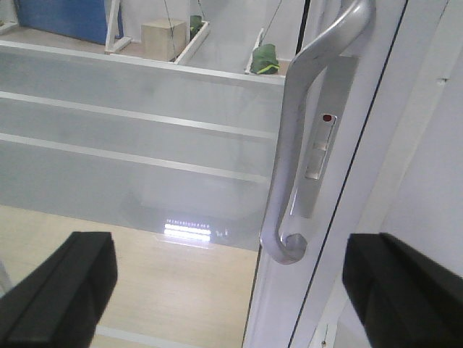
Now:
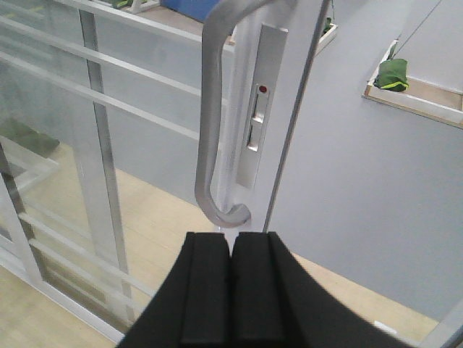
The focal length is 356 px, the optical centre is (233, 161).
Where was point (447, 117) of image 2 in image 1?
hidden
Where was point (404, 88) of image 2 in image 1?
[276, 69]
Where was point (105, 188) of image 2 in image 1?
out of view
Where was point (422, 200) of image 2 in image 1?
hidden
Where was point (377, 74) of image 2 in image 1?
[251, 61]
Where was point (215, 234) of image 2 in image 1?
on the gripper
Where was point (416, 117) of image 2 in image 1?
hidden
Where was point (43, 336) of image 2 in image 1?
out of view
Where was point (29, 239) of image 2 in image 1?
out of view
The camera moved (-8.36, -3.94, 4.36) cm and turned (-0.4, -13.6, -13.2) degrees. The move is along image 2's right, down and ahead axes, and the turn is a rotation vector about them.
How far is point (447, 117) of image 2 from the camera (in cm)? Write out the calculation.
Match in image 1: hidden, so can't triangulate
Depth ≈ 240.5 cm
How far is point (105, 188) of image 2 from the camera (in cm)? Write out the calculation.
Match in image 1: out of view, so can't triangulate
Depth ≈ 69.6 cm
